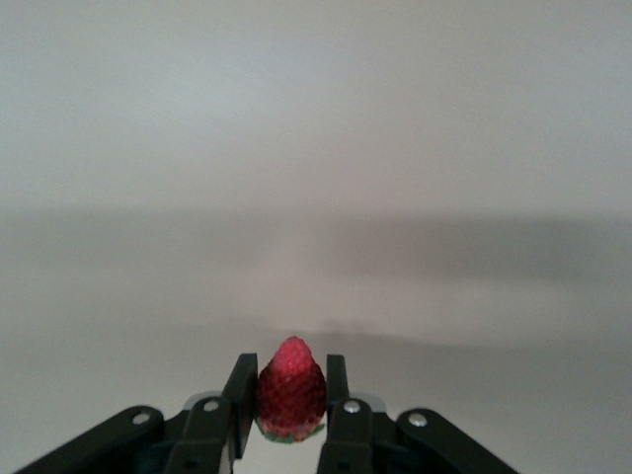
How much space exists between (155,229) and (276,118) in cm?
8.8

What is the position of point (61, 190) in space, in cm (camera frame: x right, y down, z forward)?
(-14.1, -2.7, 20.8)

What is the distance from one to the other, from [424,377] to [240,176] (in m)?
0.14

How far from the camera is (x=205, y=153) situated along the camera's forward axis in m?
0.19

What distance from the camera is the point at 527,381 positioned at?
19.3 centimetres

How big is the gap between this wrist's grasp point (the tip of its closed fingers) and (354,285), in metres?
0.06

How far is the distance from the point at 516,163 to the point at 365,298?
96 mm

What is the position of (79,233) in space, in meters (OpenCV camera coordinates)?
(-0.133, -0.003, 0.212)

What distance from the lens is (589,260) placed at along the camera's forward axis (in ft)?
0.58

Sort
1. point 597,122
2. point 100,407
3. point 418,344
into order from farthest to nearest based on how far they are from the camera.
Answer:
point 100,407, point 418,344, point 597,122

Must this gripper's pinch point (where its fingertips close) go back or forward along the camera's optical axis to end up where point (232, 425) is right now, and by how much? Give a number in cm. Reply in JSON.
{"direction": "back", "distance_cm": 4.4}

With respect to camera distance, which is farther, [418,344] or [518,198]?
[418,344]

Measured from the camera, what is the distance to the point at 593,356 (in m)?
0.19

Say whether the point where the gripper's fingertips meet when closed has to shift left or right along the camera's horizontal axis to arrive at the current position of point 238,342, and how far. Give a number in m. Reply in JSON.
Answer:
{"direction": "left", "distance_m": 0.034}

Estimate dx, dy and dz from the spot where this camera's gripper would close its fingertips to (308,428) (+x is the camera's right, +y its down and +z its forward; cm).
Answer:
(0.7, 1.3, -1.8)

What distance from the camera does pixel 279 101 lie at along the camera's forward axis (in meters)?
0.18

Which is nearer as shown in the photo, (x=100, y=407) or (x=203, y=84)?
(x=203, y=84)

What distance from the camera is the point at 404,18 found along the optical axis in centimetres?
16.7

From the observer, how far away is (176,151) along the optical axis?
0.19 m

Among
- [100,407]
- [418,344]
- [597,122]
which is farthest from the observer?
[100,407]

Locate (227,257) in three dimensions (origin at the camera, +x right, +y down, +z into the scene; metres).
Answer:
(-0.048, 0.010, 0.202)

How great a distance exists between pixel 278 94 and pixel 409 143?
0.216 feet

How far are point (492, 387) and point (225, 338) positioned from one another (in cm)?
14.4

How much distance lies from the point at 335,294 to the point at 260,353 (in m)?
0.06

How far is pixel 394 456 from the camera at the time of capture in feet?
0.34

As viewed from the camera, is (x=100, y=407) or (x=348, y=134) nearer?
(x=348, y=134)

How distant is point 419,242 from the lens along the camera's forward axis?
18.7 cm
